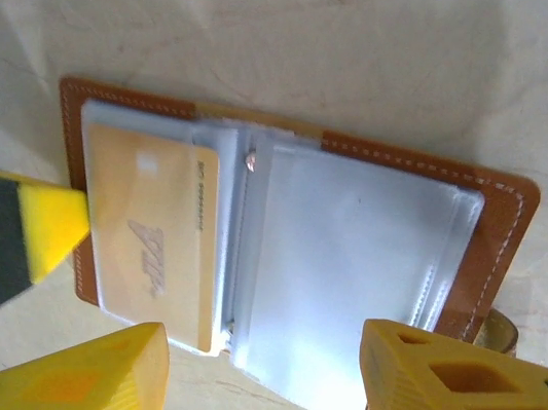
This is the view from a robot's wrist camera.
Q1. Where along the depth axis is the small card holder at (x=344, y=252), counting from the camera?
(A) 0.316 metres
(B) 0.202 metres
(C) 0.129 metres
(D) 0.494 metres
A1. (C) 0.129 metres

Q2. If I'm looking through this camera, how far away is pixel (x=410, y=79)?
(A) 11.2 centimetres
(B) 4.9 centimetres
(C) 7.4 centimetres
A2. (A) 11.2 centimetres

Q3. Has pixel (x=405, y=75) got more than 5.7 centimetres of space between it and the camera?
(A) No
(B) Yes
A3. (B) Yes

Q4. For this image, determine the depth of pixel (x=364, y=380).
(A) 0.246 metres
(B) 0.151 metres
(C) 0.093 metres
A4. (C) 0.093 metres

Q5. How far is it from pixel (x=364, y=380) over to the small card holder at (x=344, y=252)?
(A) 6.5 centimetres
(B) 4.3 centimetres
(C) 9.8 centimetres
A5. (B) 4.3 centimetres

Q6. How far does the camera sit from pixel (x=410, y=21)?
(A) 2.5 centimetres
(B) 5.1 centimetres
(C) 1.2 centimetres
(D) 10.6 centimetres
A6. (D) 10.6 centimetres

